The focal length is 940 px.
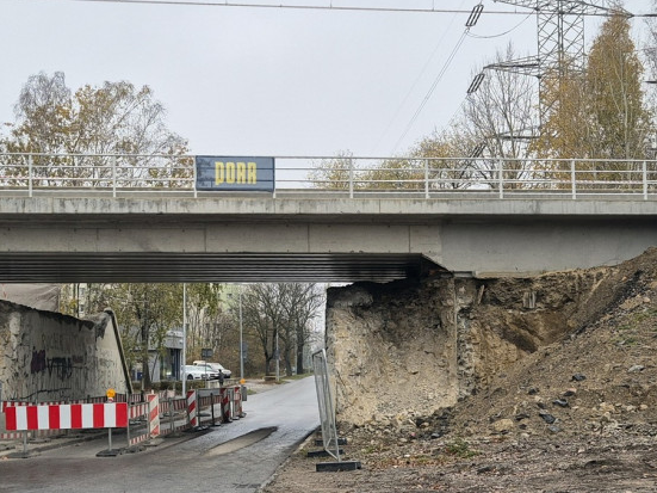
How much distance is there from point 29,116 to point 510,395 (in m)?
26.5

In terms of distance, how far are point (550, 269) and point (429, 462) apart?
7657 mm

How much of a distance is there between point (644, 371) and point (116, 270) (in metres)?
12.6

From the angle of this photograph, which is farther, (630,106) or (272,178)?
(630,106)

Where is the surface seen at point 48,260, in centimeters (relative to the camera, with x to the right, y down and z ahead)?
(-619, 31, 2011)

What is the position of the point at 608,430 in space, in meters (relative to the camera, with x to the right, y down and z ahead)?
(4.04, 2.69, 14.21)

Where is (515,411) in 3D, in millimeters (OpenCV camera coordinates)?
(3086, 2760, 16083)

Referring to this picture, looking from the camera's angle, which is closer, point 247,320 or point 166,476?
point 166,476

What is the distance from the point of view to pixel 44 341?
77.0 feet

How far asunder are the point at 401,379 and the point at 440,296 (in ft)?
6.55

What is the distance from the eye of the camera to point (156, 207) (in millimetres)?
18190

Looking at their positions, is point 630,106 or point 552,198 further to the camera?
point 630,106

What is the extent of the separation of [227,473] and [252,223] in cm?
632

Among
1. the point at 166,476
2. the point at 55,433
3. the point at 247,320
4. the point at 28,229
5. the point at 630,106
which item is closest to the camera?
the point at 166,476

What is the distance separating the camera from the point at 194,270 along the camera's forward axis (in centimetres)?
2350

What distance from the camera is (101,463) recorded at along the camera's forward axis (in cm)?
1611

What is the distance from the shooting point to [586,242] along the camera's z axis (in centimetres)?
2074

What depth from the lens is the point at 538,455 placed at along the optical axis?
12768mm

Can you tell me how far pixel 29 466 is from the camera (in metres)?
15.6

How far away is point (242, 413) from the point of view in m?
32.7

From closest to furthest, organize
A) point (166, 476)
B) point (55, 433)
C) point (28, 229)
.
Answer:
1. point (166, 476)
2. point (28, 229)
3. point (55, 433)

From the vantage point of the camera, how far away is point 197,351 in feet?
223

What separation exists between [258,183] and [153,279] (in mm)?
7452
